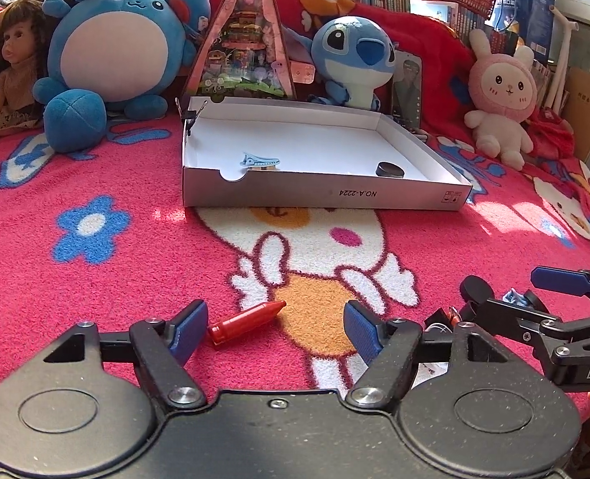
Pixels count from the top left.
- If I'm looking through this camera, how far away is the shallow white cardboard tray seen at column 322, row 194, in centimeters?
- 25.6 cm
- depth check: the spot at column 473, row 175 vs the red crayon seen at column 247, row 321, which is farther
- The spot at column 473, row 175
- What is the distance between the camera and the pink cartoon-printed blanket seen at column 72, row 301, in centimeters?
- 14.6 cm
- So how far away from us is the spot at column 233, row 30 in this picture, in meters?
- 0.367 m
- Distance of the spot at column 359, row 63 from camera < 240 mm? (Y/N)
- N
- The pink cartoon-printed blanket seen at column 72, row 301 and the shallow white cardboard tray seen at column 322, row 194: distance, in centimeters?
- 20.2 cm
